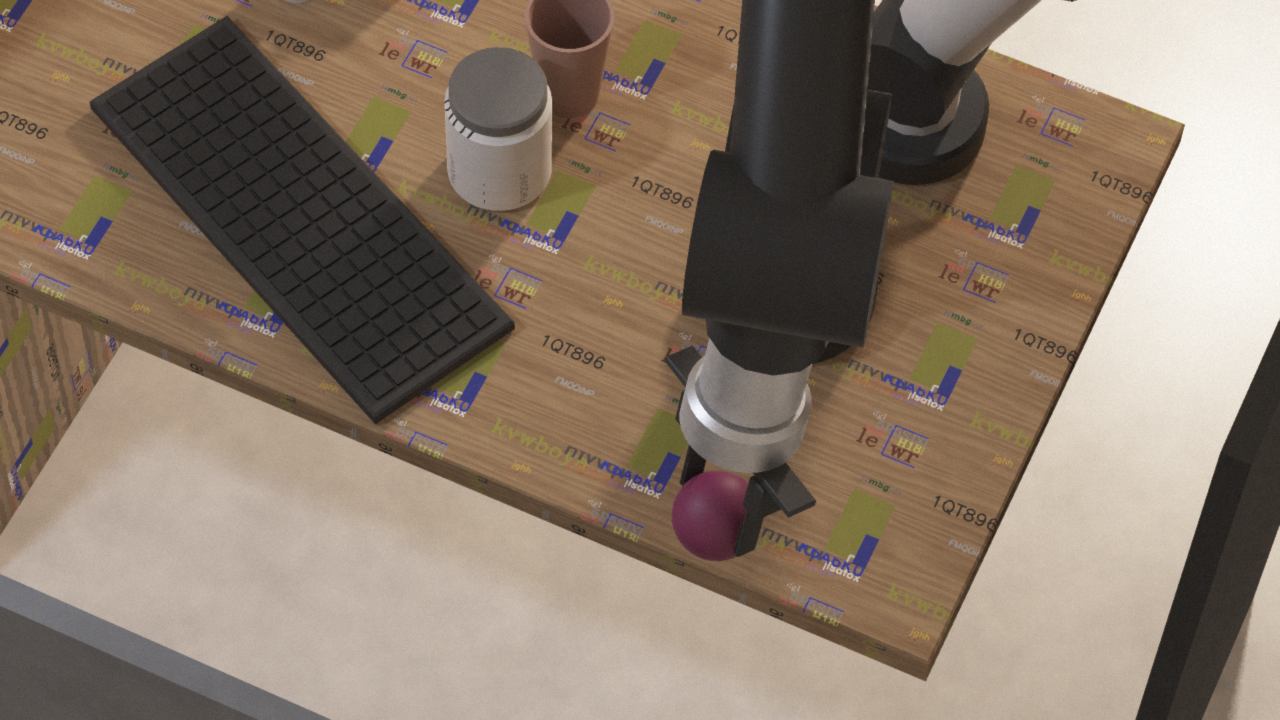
Pick the nearer of the jar at pixel (498,129) and the ball at pixel (710,514).
ball
Measure the straight-line distance from the cup at pixel (570,50) to the ball at pixel (710,514). Measure in cm.
58
For pixel (1026,679) and the cup at pixel (570,50), which is farther from the camera?
pixel (1026,679)
The keyboard at pixel (302,218) — depth? Measure in cm.
277
